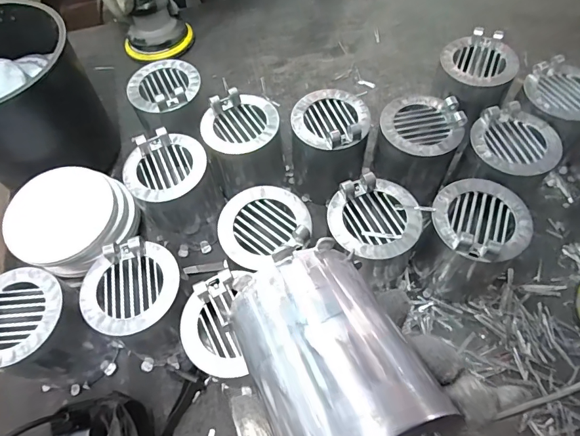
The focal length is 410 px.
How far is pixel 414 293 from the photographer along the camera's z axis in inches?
18.16

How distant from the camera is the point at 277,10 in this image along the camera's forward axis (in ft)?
2.413

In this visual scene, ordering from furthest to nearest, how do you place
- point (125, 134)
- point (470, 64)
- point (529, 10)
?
point (529, 10), point (125, 134), point (470, 64)

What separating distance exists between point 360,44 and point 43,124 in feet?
1.611

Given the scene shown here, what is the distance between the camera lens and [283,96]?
63.1 cm

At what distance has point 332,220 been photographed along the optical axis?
1.275 feet

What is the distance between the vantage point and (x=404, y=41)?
680 mm

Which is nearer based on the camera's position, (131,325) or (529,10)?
(131,325)

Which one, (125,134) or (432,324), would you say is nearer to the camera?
(432,324)

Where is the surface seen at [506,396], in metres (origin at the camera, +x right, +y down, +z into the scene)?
(0.110, 0.091, 0.207)

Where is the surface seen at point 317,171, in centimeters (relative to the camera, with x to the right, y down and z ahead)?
(3.3, -5.5, 48.8)

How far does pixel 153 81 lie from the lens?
50.1cm

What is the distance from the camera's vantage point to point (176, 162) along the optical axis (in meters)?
0.433

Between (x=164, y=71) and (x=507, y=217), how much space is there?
42.1cm

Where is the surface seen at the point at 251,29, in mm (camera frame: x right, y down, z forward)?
(-67, -328, 710)

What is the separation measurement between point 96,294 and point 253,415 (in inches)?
8.75

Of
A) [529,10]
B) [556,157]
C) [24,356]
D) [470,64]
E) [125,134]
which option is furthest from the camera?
[529,10]

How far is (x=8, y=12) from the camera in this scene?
1.610ft

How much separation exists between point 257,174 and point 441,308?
256mm

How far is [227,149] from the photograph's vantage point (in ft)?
1.451

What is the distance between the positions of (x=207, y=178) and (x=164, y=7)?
384 millimetres

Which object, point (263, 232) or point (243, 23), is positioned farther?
point (243, 23)

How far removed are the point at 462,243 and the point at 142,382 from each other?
348 mm
